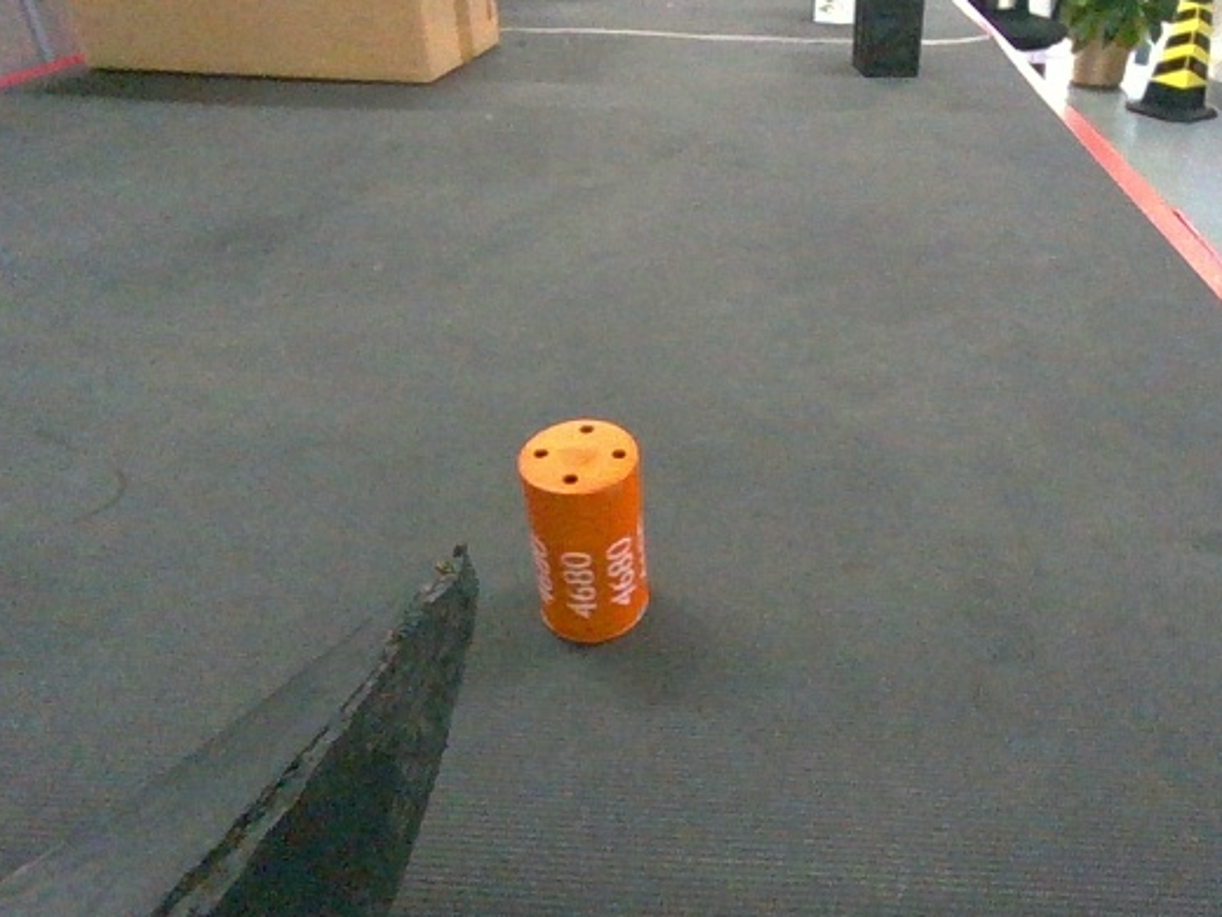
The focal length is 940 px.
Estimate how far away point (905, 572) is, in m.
0.423
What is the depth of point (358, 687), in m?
0.079
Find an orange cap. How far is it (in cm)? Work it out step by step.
Location: (581, 527)
Edges: (576, 419), (592, 642)
Size in pixels = √((592 - 576)² + (642 - 419)²) = 224 px
Physical size ≈ 9.1 cm
Depth = focal length × physical size / size in pixels = 940 × 9.1 / 224 = 38.2 cm
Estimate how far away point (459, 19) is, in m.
1.226
